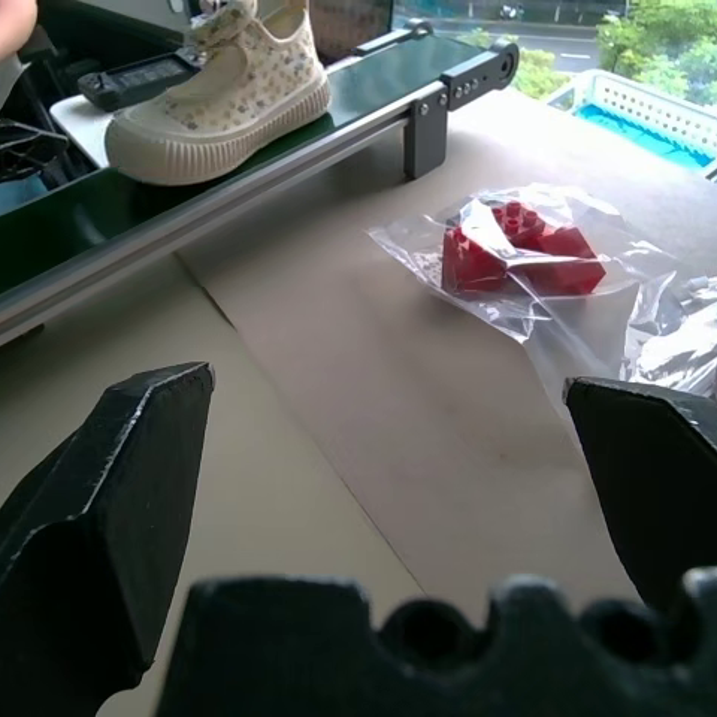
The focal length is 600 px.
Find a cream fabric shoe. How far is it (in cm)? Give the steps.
Location: (259, 88)
Endpoints: (110, 158), (311, 36)
Span in the image = sqrt((311 - 110)^2 + (158 - 36)^2) = 235 px
Real span: about 15.5 cm
Distance from the camera = focal length * real span / span in the image = 600 * 15.5 / 235 = 39.6 cm
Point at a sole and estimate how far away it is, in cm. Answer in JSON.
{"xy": [169, 163], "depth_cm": 35.0}
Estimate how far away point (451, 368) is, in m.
0.326
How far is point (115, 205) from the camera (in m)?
0.354
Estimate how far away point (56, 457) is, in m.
0.065
